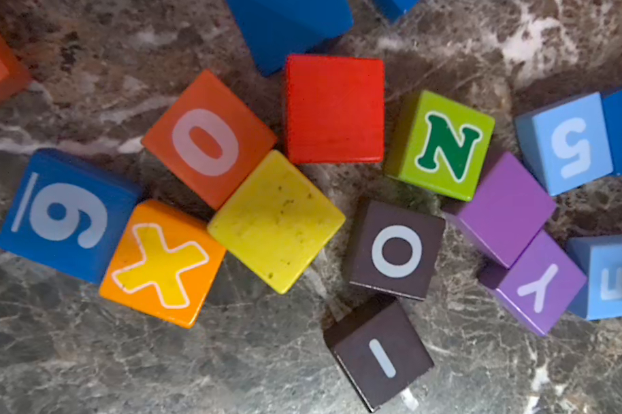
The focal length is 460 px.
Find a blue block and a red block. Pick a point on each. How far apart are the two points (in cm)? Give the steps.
Blue block: at (75, 204), depth: about 13.4 cm
Red block: at (334, 88), depth: about 13.4 cm
Difference in the image plane: about 8.2 cm
Depth difference = 13.4 - 13.4 = 0.0 cm
Distance = sqrt(difference in the image plane^2 + depth difference^2) = sqrt(8.2^2 + 0.0^2) = 8.2 cm
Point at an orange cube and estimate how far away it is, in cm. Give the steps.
Pixel: (211, 141)
Edge pixels: (177, 176), (243, 103)
Apparent size = sqrt((243 - 177)^2 + (176 - 103)^2) = 98 px
True size: about 2.9 cm
Distance from the camera = focal length * true size / apparent size = 460 * 2.9 / 98 = 13.6 cm
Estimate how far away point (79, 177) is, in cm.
13.4
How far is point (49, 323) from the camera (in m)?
0.150
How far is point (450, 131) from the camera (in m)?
0.155
